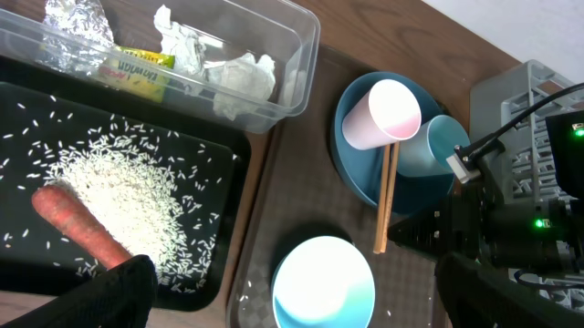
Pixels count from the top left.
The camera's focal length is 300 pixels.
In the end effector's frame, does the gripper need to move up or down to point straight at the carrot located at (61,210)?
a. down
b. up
a. down
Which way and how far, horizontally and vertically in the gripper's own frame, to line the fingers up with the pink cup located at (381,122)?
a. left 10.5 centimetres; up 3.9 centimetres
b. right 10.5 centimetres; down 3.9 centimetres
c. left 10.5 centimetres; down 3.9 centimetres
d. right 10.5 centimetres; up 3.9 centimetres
b. right 10.5 centimetres; down 3.9 centimetres
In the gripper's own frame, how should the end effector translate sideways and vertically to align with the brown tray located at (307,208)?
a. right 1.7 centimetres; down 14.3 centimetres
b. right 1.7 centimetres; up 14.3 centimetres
a. right 1.7 centimetres; down 14.3 centimetres
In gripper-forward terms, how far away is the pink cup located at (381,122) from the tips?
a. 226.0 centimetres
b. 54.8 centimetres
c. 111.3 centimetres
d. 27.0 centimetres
d. 27.0 centimetres
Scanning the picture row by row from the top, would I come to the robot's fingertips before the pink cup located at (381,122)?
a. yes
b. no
b. no
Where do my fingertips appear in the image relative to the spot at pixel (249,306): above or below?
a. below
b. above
b. above
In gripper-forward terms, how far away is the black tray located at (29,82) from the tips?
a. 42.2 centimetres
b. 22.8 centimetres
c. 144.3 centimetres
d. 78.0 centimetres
b. 22.8 centimetres
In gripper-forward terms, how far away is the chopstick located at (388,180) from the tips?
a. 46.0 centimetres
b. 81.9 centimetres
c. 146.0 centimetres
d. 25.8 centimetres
d. 25.8 centimetres
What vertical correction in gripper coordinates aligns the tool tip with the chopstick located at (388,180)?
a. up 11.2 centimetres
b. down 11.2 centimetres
b. down 11.2 centimetres
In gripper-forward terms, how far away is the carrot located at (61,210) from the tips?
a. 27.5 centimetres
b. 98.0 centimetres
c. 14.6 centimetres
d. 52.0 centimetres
c. 14.6 centimetres
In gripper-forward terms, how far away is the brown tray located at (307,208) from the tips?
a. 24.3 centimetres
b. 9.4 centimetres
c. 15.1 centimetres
a. 24.3 centimetres
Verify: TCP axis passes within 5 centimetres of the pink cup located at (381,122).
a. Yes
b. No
b. No
